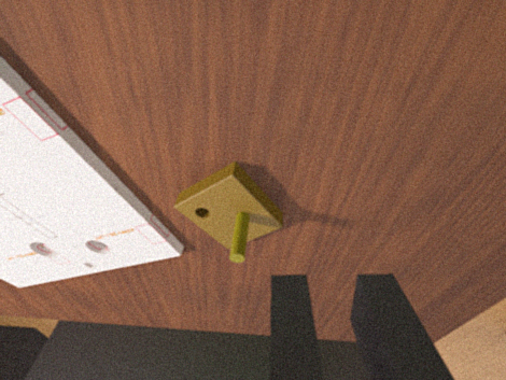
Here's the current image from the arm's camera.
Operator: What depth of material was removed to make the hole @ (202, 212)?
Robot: 0.4 inches
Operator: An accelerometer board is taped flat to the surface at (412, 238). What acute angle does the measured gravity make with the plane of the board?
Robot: 90°
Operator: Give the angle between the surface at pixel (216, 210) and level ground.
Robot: 0°
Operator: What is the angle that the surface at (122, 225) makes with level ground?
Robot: 0°
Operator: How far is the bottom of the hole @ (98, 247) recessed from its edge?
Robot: 0.4 inches
